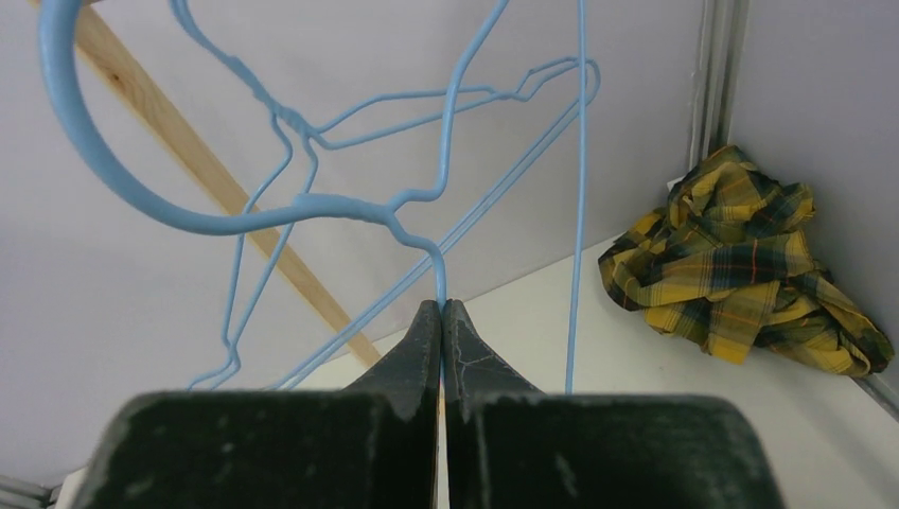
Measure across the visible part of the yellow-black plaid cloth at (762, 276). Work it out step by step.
Physical span ≈ 20.1 cm
Opposite edges: (719, 357), (810, 190)
Span in the image = √((810 - 719)² + (357 - 190)²) = 190 px
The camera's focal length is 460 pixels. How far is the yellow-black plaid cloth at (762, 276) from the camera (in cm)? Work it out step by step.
Distance = focal length × physical span / span in the image = 460 × 20.1 / 190 = 48.7 cm
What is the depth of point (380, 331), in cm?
74.1
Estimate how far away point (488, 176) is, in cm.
60.2
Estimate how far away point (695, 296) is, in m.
0.498
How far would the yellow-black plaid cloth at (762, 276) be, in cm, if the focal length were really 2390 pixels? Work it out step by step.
Distance = focal length × physical span / span in the image = 2390 × 20.1 / 190 = 252.8 cm
